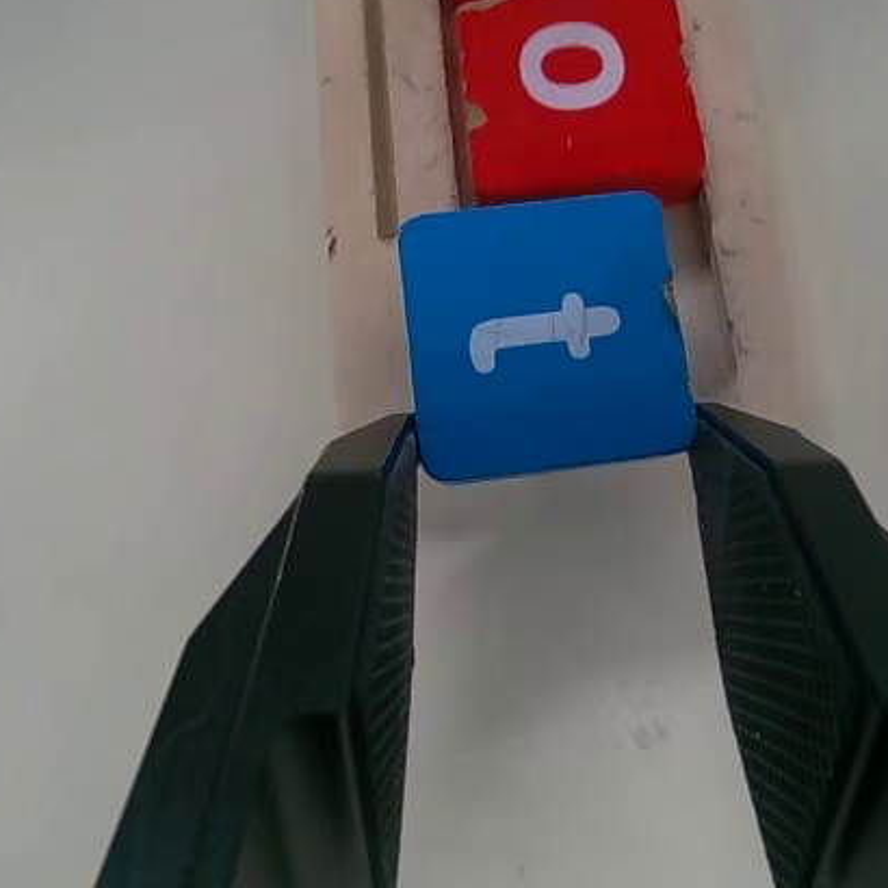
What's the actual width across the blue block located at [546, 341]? The blue block located at [546, 341]: about 0.030 m.
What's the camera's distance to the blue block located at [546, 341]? The depth is 0.093 m.
